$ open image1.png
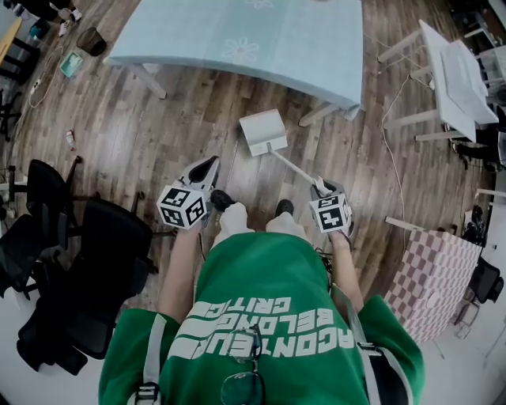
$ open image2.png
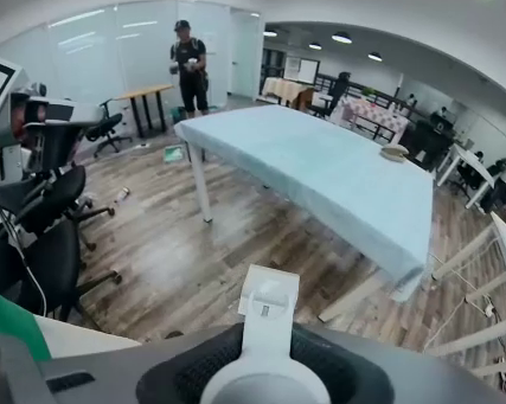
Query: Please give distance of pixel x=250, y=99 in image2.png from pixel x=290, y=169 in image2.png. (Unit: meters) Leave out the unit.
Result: 5.06
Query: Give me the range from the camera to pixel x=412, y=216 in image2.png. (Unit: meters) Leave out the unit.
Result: 0.46
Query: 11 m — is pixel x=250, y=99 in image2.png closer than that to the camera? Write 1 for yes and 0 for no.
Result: 1
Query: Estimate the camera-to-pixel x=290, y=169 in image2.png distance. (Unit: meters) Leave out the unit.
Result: 0.59
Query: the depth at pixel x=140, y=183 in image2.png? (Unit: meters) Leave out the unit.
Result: 1.79
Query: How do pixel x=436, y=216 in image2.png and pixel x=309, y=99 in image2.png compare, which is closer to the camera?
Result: pixel x=436, y=216 in image2.png
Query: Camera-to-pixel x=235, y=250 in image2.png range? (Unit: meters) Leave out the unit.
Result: 1.21
